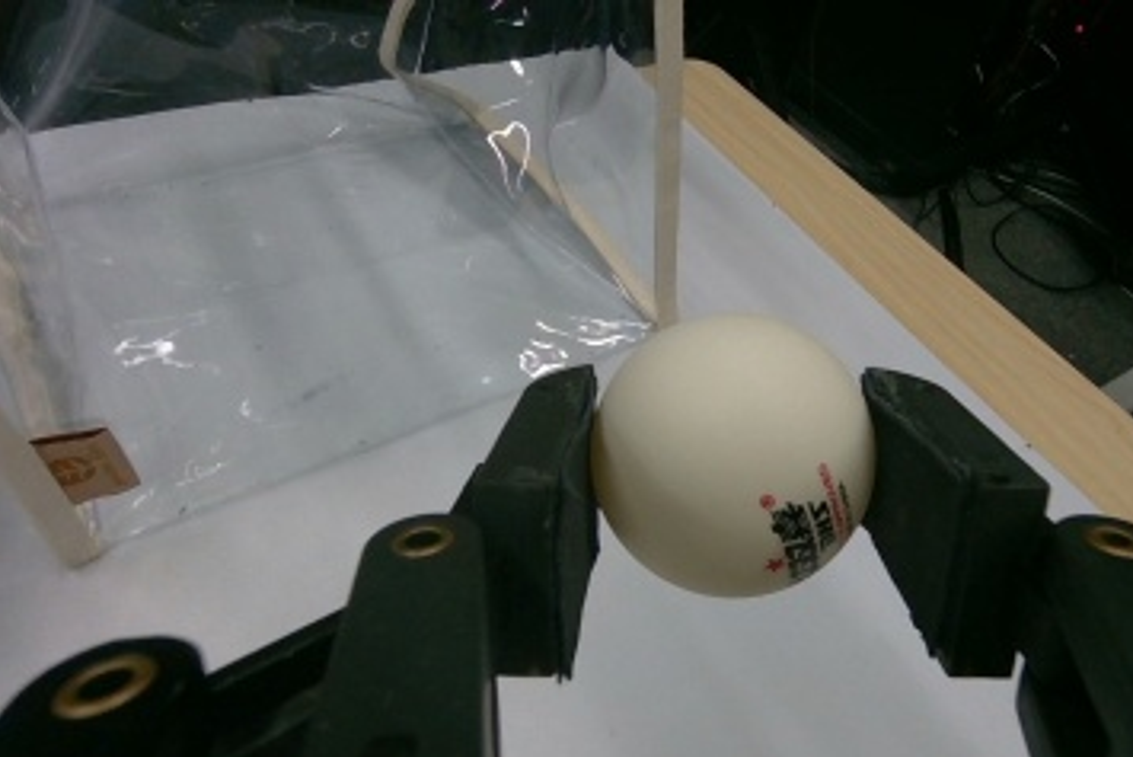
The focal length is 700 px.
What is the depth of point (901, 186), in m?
1.54
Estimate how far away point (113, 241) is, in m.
0.33
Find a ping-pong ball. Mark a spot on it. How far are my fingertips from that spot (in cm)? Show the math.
Where the fingertips would meet: at (727, 422), depth ~ 11.2 cm
Ping-pong ball: at (732, 426), depth ~ 8.2 cm
Ahead = object depth - fingertip depth = 8.2 - 11.2 = -3.0 cm
Right of the fingertips ~ -0.2 cm
Down from the fingertips ~ -0.1 cm
Straight-line distance = sqrt(ahead**2 + right**2 + down**2) = sqrt((-3.0)**2 + (-0.2)**2 + (-0.1)**2) = 3.0 cm
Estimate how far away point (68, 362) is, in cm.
28.2
